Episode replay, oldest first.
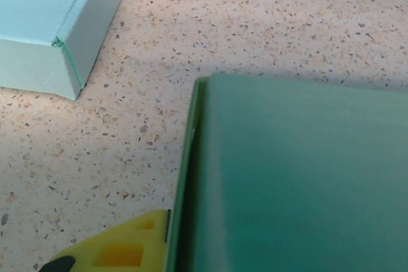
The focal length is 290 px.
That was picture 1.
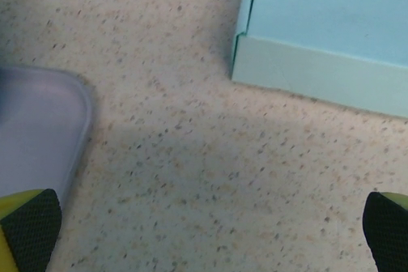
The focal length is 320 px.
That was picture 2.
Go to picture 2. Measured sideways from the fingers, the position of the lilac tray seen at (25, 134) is 11.1 cm left.
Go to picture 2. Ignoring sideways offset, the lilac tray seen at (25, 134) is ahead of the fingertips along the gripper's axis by 8.5 cm.
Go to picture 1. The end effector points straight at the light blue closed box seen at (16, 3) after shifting 8.7 cm left and 5.9 cm up.
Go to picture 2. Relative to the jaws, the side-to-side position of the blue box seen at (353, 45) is 8.4 cm right.
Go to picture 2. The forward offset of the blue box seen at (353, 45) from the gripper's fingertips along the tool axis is 11.4 cm.
